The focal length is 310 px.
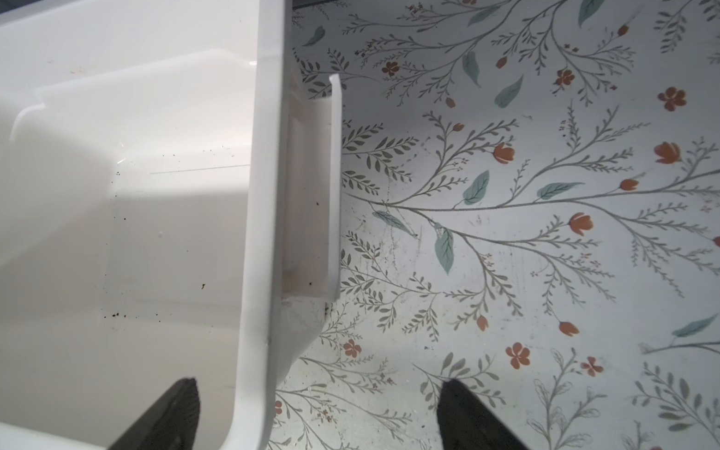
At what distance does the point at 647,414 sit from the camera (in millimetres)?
239

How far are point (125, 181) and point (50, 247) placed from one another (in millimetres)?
97

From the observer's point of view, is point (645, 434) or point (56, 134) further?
point (56, 134)

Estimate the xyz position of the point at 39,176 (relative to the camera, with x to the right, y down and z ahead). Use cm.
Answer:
(-31.6, -4.5, 26.4)

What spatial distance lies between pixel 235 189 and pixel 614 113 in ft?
1.078

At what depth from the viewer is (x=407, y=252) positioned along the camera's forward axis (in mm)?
279

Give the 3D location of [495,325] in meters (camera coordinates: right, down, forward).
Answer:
(0.104, 0.073, 0.261)

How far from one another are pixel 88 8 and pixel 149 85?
0.066 metres

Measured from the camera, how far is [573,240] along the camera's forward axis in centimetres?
26.1

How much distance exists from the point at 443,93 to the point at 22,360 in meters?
0.413

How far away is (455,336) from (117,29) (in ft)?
1.052

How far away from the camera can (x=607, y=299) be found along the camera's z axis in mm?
252

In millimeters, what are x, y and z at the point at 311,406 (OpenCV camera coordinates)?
(-44, 150, 274)

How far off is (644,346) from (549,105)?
17.8cm

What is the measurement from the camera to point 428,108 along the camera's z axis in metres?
0.294

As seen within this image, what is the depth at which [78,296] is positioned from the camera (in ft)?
0.957

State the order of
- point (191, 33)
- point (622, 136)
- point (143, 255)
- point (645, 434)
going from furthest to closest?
1. point (143, 255)
2. point (622, 136)
3. point (645, 434)
4. point (191, 33)

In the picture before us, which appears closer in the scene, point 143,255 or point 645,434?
point 645,434

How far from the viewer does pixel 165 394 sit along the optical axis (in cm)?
7.5

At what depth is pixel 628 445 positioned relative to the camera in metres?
0.238

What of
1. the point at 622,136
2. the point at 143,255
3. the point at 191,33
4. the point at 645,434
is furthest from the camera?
the point at 143,255

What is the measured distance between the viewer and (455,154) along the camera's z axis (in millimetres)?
284

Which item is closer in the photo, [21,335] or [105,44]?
[105,44]
